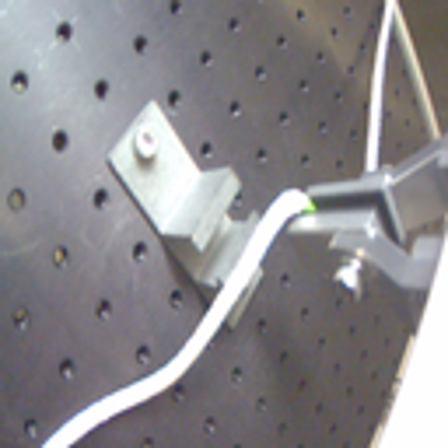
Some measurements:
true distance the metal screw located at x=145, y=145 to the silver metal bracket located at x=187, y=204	1.0 inches
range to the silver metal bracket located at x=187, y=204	6.0 inches
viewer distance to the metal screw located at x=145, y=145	5.7 inches
